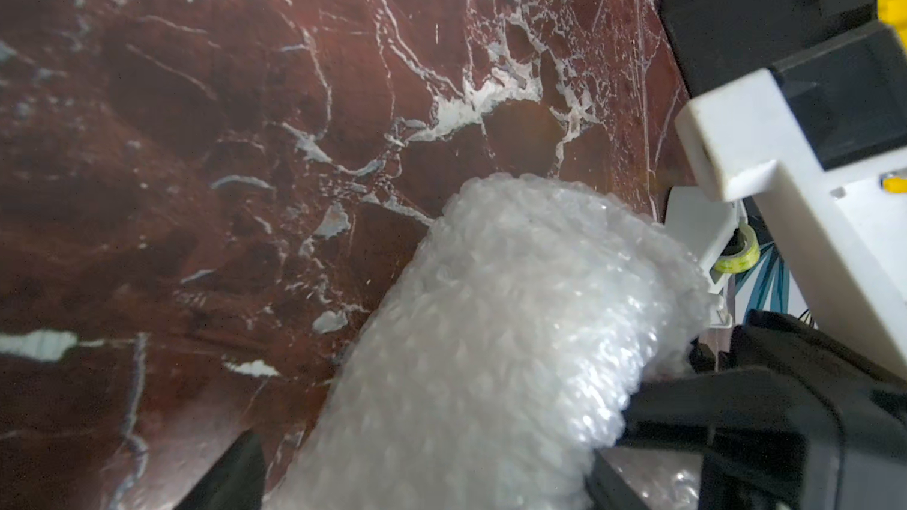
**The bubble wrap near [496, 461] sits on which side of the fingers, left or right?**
The answer is right.

